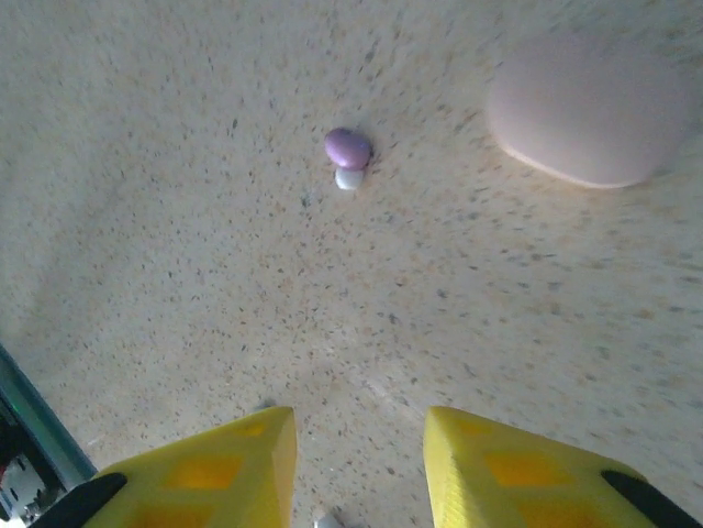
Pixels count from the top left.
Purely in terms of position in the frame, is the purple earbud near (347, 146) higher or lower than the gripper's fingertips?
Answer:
In the frame, the purple earbud near (347, 146) appears higher than the gripper's fingertips.
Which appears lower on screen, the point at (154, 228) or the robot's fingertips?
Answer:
In the shot, the robot's fingertips appear lower than the point at (154, 228).
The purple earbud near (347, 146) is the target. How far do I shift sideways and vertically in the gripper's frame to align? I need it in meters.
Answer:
It's 0.004 meters left and 0.037 meters up in the gripper's frame.
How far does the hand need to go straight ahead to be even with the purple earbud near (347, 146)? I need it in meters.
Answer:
That'd be 0.123 meters.
